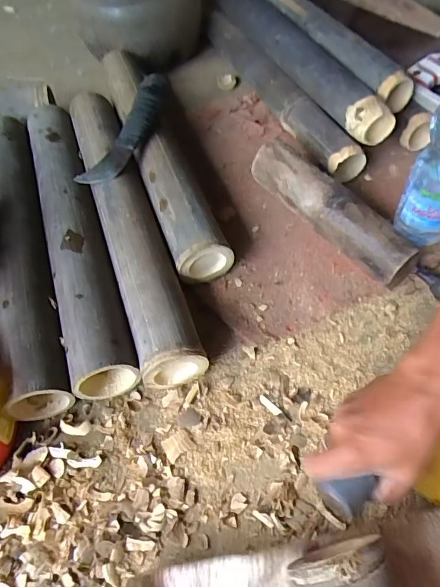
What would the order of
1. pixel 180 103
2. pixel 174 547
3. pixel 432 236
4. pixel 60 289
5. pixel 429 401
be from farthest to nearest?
pixel 180 103 > pixel 432 236 > pixel 60 289 > pixel 174 547 > pixel 429 401

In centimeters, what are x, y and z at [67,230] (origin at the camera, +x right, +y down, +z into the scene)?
(-19.0, -7.8, 53.3)

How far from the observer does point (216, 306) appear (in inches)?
21.03

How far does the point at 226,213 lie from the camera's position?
618 millimetres

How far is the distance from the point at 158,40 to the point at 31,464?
2.503 ft

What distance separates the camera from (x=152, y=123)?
2.048ft

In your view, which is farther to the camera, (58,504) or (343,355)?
(343,355)

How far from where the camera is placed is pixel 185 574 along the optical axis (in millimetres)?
355

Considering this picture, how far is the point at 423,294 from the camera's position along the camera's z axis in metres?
0.53

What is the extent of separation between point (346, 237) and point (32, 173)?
445 millimetres

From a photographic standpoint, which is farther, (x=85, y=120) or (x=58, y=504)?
(x=85, y=120)

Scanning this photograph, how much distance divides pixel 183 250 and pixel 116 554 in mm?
318

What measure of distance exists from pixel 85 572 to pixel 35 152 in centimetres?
54.8

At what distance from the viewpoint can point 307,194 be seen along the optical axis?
1.790 feet

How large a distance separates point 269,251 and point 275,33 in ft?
1.37

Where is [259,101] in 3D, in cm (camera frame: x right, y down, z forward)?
(7.0, -34.3, 76.6)

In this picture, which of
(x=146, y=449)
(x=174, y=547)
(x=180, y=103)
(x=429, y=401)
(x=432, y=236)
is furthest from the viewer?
(x=180, y=103)

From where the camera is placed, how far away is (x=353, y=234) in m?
0.52

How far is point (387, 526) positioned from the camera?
1.198 feet

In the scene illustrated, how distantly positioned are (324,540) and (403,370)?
159 millimetres

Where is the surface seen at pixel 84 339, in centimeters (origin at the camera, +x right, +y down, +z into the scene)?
(-14.1, 4.8, 44.9)

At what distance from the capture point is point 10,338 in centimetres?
45.1
